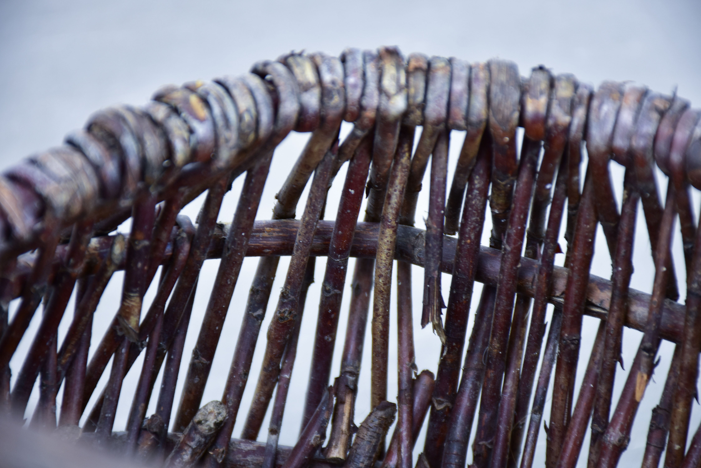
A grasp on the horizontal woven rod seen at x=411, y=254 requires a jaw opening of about 0.4 inches.
